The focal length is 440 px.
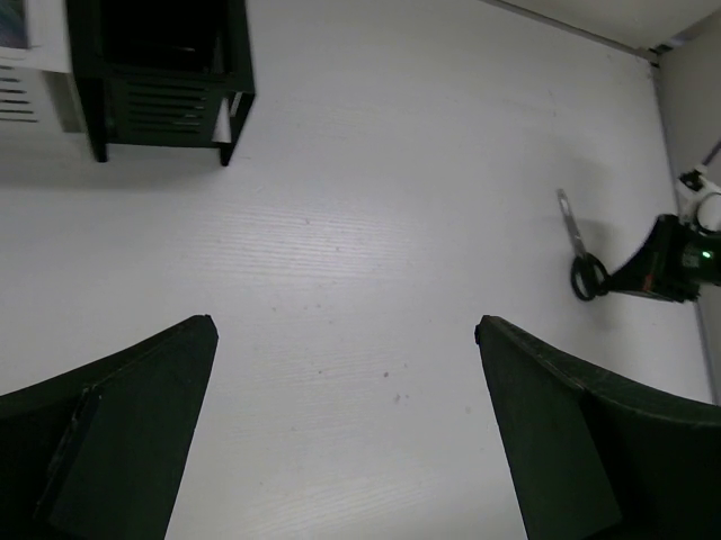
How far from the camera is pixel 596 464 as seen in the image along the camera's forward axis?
2.97 inches

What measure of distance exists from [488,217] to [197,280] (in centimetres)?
34.4

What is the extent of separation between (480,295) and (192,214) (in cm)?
32.3

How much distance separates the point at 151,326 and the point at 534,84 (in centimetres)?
58.2

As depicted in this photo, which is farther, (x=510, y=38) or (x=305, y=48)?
(x=510, y=38)

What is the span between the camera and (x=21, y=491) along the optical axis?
0.067 metres

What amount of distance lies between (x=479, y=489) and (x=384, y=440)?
12.9 centimetres

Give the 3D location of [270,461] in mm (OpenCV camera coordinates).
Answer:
(-81, 162, 384)

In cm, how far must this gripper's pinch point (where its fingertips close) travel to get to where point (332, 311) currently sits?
28.4

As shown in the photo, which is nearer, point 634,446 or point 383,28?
point 634,446

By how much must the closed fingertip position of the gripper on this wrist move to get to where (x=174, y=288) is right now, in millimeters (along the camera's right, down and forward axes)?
(-156, -6, 224)

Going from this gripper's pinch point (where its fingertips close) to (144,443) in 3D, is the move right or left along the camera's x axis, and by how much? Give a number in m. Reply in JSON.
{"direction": "left", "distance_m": 0.045}

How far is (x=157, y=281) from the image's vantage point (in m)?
0.369

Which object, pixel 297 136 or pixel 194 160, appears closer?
pixel 194 160

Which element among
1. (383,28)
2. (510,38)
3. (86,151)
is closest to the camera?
(86,151)

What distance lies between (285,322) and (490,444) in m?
0.268

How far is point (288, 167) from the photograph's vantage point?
17.23 inches

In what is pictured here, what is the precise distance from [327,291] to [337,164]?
0.135 metres

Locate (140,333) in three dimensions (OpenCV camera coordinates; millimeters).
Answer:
(-182, 47, 357)

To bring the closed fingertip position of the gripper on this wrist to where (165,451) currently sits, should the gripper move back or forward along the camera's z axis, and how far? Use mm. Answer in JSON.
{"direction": "back", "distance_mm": 37}

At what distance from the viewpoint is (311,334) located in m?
0.419

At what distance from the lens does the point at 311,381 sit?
1.351 feet

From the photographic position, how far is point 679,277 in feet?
1.641

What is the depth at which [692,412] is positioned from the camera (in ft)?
0.219

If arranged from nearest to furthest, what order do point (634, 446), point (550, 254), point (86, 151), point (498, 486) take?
1. point (634, 446)
2. point (86, 151)
3. point (498, 486)
4. point (550, 254)

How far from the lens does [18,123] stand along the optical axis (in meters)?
0.308

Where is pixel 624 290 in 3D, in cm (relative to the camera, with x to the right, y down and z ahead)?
(33.4, 1.9, 56.1)
